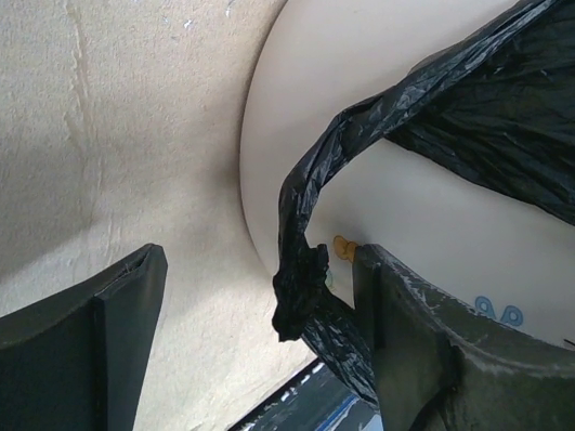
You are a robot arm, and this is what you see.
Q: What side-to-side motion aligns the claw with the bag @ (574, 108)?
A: Right: 7.9 centimetres.
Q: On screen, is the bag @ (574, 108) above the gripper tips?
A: Yes.
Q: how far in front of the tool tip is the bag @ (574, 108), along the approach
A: 0.8 centimetres.
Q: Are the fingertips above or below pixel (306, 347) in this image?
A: Above.
